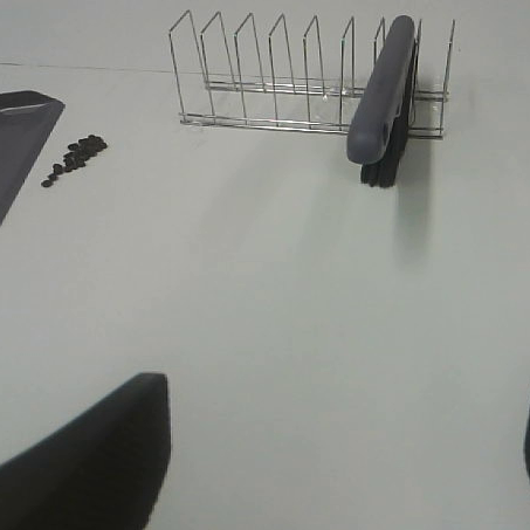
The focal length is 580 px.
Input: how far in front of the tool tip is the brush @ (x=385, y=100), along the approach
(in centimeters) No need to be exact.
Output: About 36 centimetres
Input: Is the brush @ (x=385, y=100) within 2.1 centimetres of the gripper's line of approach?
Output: No
